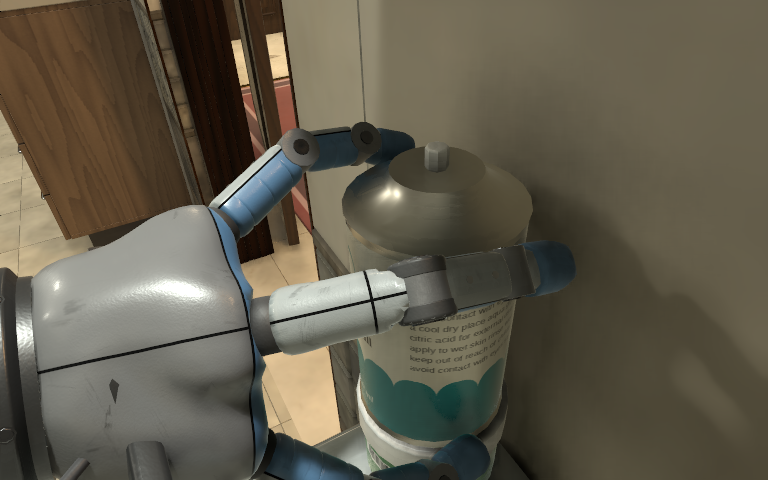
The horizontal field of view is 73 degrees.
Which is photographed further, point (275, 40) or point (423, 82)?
point (275, 40)

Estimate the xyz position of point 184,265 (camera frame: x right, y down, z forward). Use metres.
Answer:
(-0.049, 0.006, 0.128)

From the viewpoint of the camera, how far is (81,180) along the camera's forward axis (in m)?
1.707

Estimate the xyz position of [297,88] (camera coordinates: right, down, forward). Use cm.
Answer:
(-7.2, -12.6, 43.2)

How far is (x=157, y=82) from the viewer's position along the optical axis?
65.52 inches

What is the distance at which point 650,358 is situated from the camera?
0.591ft

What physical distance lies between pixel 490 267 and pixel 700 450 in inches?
4.26

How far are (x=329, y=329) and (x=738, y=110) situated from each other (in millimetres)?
115

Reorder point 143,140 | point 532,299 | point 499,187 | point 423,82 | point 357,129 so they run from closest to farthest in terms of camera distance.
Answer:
1. point 499,187
2. point 357,129
3. point 532,299
4. point 423,82
5. point 143,140

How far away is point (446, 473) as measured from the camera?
7.21 inches

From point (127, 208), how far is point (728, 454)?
1.958m

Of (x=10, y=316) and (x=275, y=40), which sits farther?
(x=275, y=40)

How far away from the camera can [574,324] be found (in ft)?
0.691

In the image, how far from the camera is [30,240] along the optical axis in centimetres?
197.0

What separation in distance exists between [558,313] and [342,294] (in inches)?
4.94

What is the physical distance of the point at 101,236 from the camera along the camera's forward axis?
6.038 ft

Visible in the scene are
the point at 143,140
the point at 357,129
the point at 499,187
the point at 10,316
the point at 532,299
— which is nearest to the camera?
the point at 10,316

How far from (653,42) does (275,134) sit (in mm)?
1550

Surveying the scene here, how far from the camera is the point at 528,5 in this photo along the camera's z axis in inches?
7.03

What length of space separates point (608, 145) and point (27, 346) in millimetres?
170

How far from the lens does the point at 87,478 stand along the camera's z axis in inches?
4.85

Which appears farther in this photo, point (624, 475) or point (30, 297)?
point (624, 475)

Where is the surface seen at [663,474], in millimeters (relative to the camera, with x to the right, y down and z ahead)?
(104, 87, 192)
